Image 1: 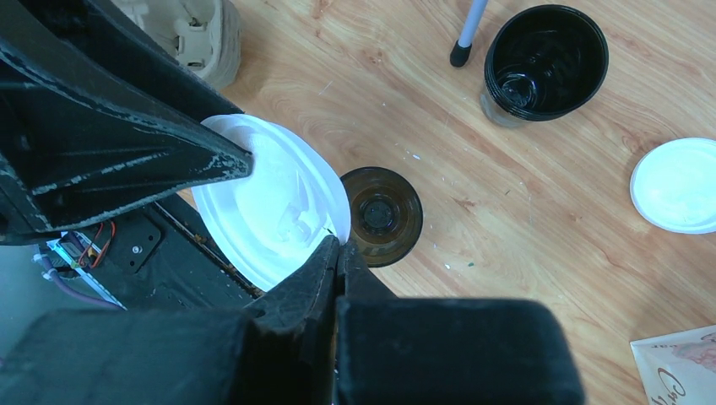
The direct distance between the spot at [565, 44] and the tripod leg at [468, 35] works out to 0.091 m.
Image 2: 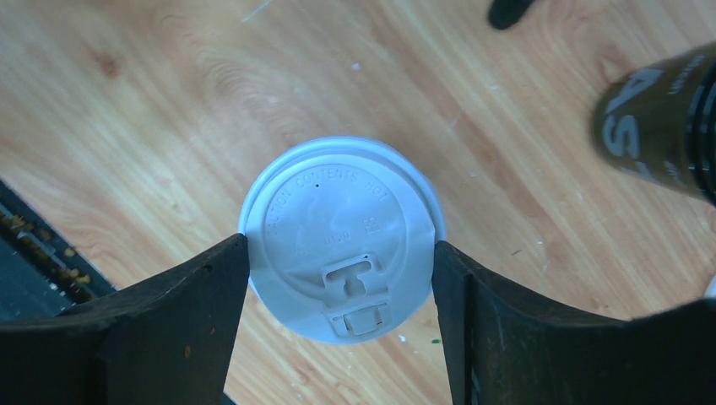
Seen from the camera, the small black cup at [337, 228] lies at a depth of 0.143 m.
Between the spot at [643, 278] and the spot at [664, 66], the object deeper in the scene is the spot at [643, 278].
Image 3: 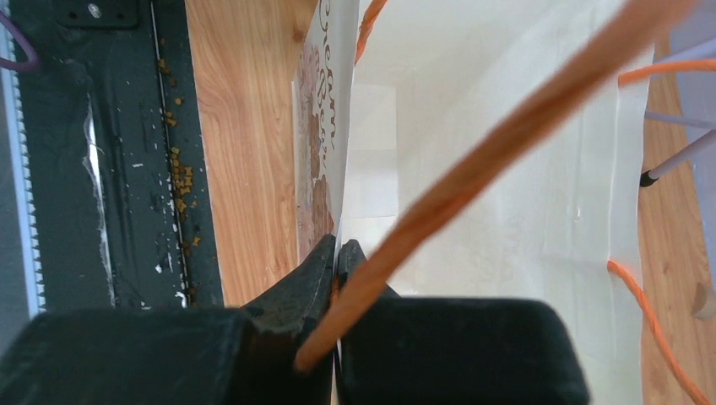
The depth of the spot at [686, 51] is 0.307 m.
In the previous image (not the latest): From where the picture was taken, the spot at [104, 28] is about 0.230 m away.
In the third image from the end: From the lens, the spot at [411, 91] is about 0.408 m away.
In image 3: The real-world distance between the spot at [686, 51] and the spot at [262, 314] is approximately 0.410 m.
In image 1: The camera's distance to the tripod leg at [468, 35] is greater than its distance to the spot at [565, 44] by 0.051 m.
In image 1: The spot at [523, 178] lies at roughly 0.390 m from the camera.
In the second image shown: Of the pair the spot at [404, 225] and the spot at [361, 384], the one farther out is the spot at [361, 384].
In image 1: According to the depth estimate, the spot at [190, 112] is 0.163 m from the camera.
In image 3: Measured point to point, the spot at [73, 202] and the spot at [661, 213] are 0.754 m apart.
